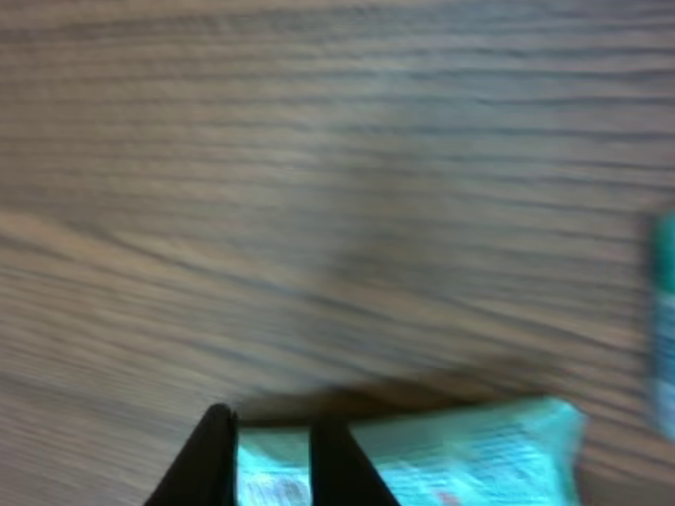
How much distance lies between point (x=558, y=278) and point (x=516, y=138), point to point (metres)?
0.050 m.

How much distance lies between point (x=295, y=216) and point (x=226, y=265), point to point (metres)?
0.033 m.

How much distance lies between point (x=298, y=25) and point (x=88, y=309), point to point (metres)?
0.140 m.

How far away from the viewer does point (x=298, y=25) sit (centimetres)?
18.0 cm.

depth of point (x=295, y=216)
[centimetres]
18.9 cm.

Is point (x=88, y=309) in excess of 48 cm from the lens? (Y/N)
N.

